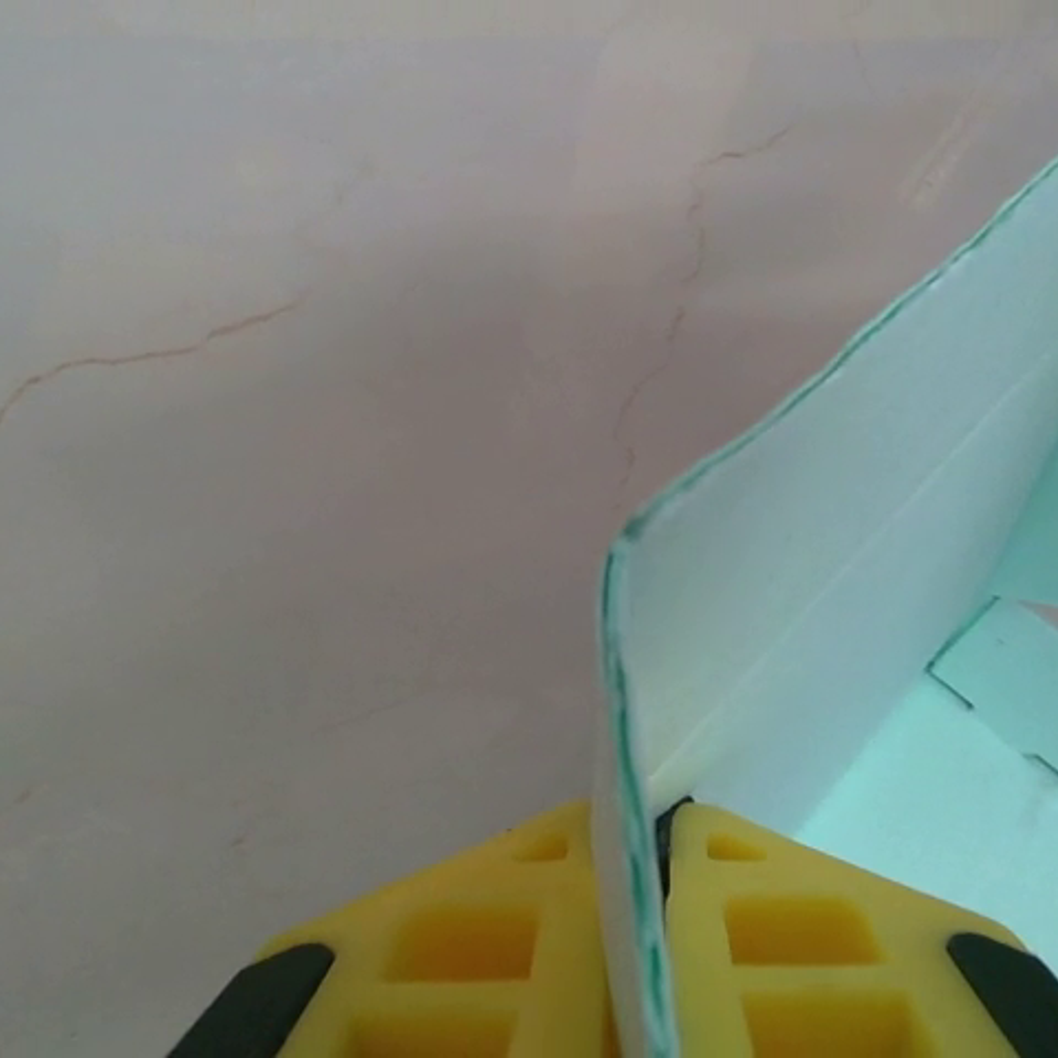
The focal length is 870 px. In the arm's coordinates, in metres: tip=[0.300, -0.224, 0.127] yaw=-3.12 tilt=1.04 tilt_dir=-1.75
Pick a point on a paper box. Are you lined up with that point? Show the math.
Paper box: pixel (847, 618)
Spot straight below the gripper: (480, 957)
Gap right in the image ~ 0.036 m
Gap up in the image ~ 0.037 m
Image right, in the arm's axes = (cos(yaw), sin(yaw)) = (cos(-3.12), sin(-3.12)) = (-1.000, -0.022)
Image up, in the arm's axes = (-sin(yaw), cos(yaw)) = (0.022, -1.000)
Move = gap right * image right + gap up * image up = 0.036 * (-1.000, -0.022) + 0.037 * (0.022, -1.000) = (-0.035, -0.038) m
Goal = tip + move = (0.300, -0.224) + (-0.035, -0.038) = (0.265, -0.262) m
Length of the move = sqrt((-0.035)**2 + (-0.038)**2) = 0.052 m
Lined up (within 0.02 m)? 0.052 >= 0.02, so no
